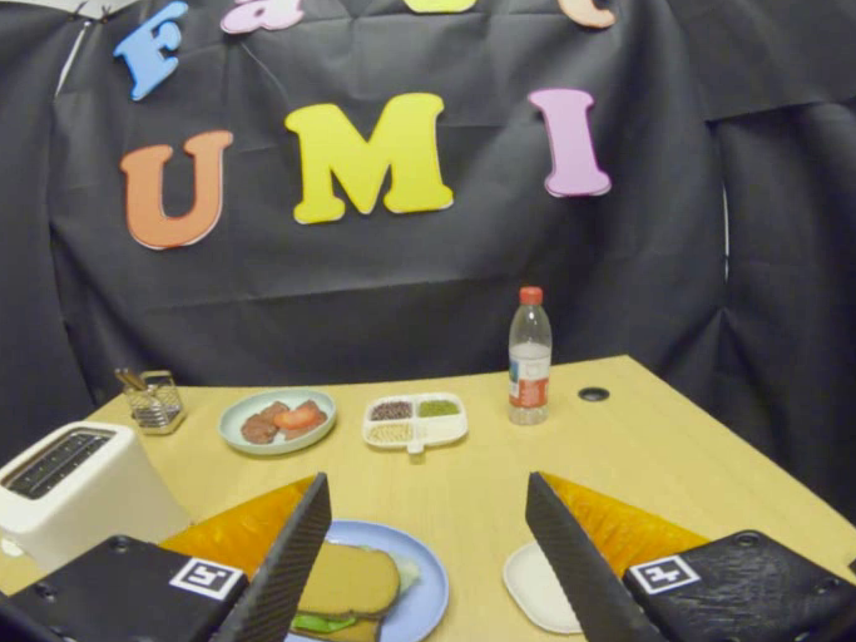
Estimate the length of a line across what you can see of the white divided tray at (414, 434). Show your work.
Actual size ≈ 16.0 cm
Edge pixels: (363, 427), (467, 419)
Size in pixels = √((467 − 363)² + (427 − 419)²) = 104 px
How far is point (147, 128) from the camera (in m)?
0.729
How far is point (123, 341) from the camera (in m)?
0.807
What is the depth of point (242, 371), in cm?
86.6
